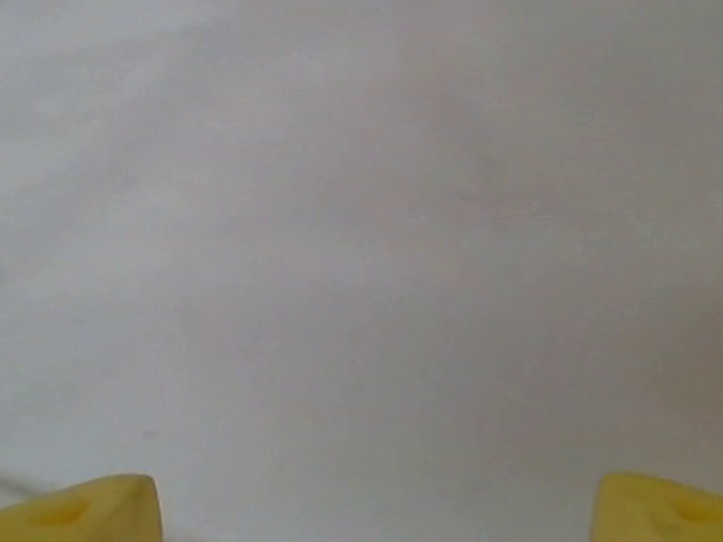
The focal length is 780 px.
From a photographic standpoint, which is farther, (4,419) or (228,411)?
(4,419)

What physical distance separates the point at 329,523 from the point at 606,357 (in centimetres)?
6.5

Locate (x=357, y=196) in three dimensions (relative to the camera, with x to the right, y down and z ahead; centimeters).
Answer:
(-0.1, -1.2, 12.1)

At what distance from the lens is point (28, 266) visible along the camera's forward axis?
169 millimetres

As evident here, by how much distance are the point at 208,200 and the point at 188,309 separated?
23 mm

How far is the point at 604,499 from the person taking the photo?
9.1 centimetres

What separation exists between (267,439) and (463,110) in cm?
7.3

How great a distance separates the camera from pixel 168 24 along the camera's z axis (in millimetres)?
130

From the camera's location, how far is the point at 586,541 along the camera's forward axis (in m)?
0.12

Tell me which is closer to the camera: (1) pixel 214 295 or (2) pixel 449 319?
(2) pixel 449 319

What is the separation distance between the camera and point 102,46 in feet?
0.46

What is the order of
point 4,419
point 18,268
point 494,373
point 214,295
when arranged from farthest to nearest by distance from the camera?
point 4,419 → point 18,268 → point 214,295 → point 494,373

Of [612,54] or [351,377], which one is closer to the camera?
[612,54]

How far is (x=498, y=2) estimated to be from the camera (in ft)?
0.33

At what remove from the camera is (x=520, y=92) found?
0.10 m

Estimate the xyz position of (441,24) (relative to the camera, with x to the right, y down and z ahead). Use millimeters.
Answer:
(11, -34, 105)

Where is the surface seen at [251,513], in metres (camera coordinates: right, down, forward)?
(-0.021, 0.047, 0.156)

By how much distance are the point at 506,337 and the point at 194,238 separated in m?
0.06

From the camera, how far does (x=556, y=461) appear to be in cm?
11.8

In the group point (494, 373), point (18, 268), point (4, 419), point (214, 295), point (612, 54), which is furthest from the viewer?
point (4, 419)

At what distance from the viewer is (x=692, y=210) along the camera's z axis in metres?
0.10
